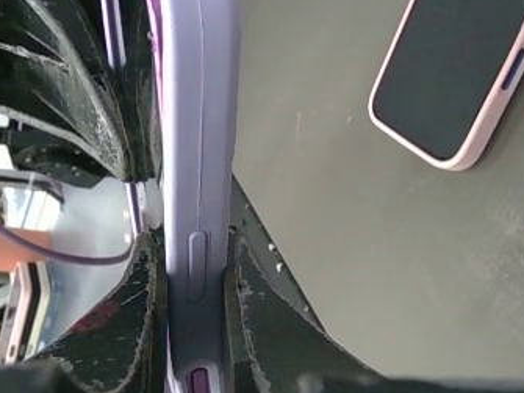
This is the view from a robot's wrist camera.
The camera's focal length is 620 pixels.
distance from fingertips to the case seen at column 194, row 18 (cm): 7
